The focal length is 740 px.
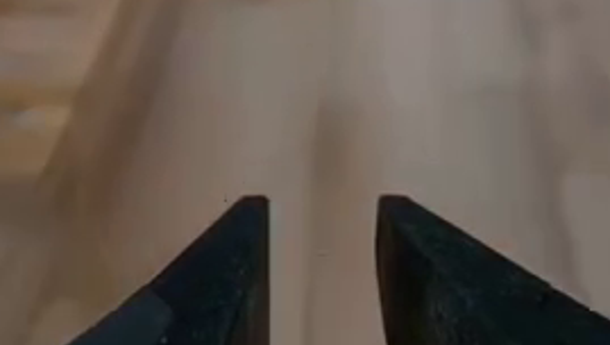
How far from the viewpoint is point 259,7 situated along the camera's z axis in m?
0.57

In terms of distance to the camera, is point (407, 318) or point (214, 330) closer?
point (214, 330)

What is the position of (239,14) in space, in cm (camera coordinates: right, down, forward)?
(-5.2, -12.3, 56.4)

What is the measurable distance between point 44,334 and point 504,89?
12.80 inches

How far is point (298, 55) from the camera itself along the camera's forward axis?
1.730 feet

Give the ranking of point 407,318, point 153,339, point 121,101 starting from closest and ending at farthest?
point 153,339, point 407,318, point 121,101

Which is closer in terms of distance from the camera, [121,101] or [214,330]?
[214,330]

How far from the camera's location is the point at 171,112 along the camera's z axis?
0.49 m

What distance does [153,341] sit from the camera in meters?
0.07

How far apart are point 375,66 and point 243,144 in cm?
11.6

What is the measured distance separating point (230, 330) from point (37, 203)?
0.17 m

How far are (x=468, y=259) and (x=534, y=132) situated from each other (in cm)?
40.7

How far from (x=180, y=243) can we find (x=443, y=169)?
0.16 metres

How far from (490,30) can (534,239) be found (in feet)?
0.63

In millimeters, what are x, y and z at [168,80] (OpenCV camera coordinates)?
(-97, -65, 511)

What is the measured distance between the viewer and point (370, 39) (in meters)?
0.54

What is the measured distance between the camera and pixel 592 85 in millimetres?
501

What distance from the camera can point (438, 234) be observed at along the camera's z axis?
0.307 ft

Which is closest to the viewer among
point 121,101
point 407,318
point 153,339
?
point 153,339

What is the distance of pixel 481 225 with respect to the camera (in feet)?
1.39

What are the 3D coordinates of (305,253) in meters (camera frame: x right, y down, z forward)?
(-0.001, 0.043, 0.409)

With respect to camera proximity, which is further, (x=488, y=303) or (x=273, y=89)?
(x=273, y=89)

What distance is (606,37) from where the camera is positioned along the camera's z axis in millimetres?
536
